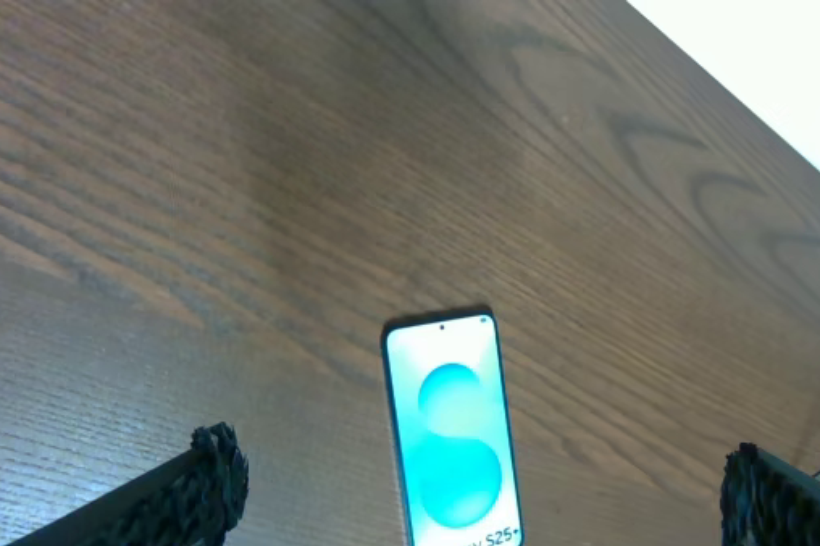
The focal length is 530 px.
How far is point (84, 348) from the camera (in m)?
0.247
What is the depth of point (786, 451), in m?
0.489
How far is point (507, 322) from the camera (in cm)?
35.4
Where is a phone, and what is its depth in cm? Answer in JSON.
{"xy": [441, 348], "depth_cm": 32.3}
